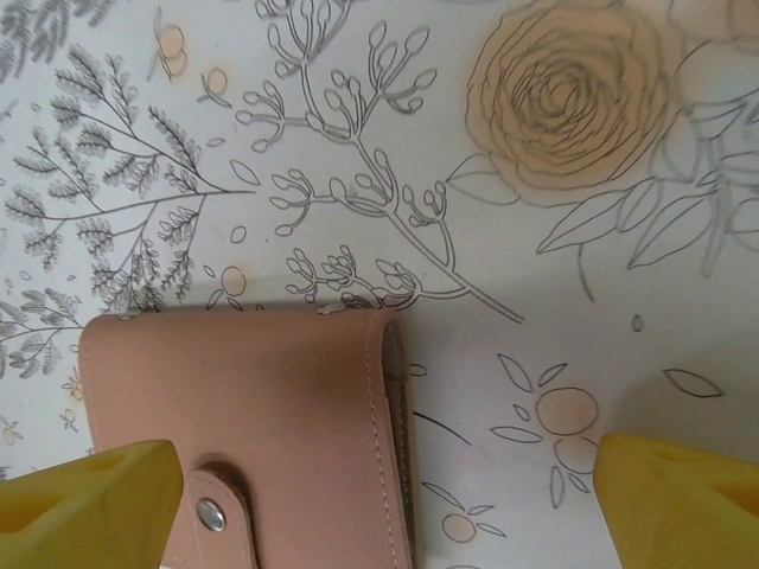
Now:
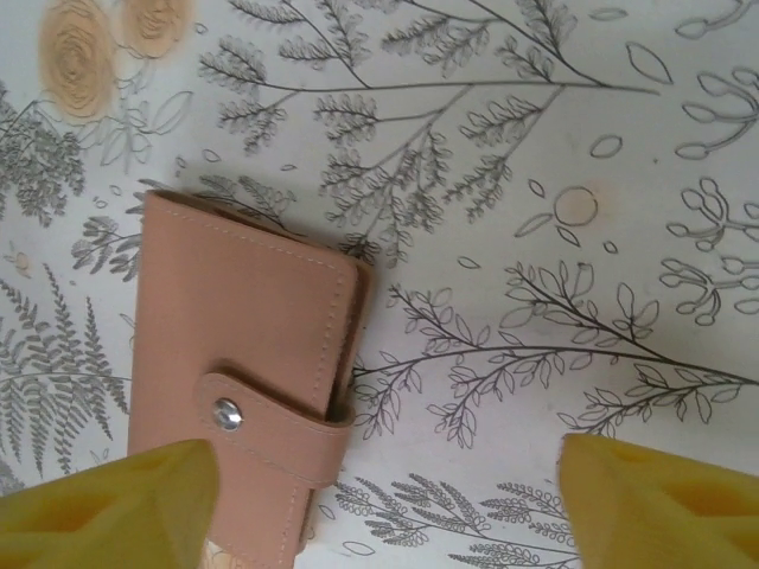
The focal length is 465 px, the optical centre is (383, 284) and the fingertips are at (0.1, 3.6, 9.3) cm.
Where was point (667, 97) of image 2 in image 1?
[260, 194]
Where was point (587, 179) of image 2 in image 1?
[234, 260]
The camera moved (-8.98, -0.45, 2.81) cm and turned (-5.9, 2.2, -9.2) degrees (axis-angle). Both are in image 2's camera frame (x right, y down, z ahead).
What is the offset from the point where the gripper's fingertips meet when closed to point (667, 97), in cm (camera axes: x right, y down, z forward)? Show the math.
In image 1: (260, 194)
Lens distortion: small
Without the rotation = (260, 194) rotated by (5.9, -2.2, 9.2) degrees = (258, 121)
Disparity in x = 258 - 667 = -409 px
Pixels from centre = 258 - 383 = -125 px
Depth = (focal length · move right - pixels from centre · move ahead) / disparity = (465 · (-8.98) - (-125) · 2.81) / (-409) = (-4175.7 - (-351.25)) / (-409) = -3824.45 / (-409) = 9.4 cm
Right of the camera = (x - centre x) · depth / focal length = (667 - 383) · 9.4 / 465 = 5.7 cm
Down from the camera = (y - centre y) · depth / focal length = (97 - 284) · 9.4 / 465 = -3.8 cm
From the fingertips = (right, down, depth) - fingertips = (5.7, -3.8, 9.4) - (0.1, 3.6, 9.3) = (5.6, -7.4, 0.1) cm
Between the fingers? no
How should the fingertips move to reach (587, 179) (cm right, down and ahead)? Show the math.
In image 1: (234, 260)
Lens distortion: small
Without the rotation = (234, 260) rotated by (5.9, -2.2, 9.2) degrees = (222, 185)
Disparity in x = 222 - 587 = -365 px
Pixels from centre = 222 - 383 = -161 px
Depth = (focal length · move right - pixels from centre · move ahead) / disparity = (465 · (-8.98) - (-161) · 2.81) / (-365) = (-4175.7 - (-452.41)) / (-365) = -3723.29 / (-365) = 10.2 cm
Right of the camera = (x - centre x) · depth / focal length = (587 - 383) · 10.2 / 465 = 4.5 cm
Down from the camera = (y - centre y) · depth / focal length = (179 - 284) · 10.2 / 465 = -2.3 cm
From the fingertips = (right, down, depth) - fingertips = (4.5, -2.3, 10.2) - (0.1, 3.6, 9.3) = (4.4, -5.9, 0.9) cm
Between the fingers? no
